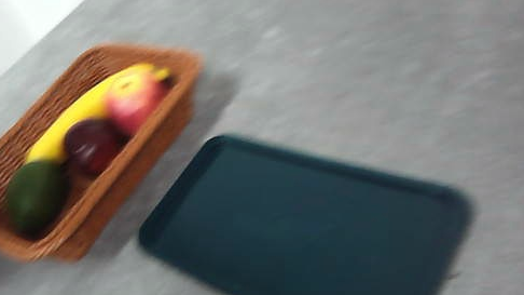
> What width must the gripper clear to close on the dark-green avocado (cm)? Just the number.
6.0
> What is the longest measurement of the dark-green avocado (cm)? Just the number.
8.4
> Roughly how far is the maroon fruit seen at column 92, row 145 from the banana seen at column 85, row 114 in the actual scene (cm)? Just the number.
6.6
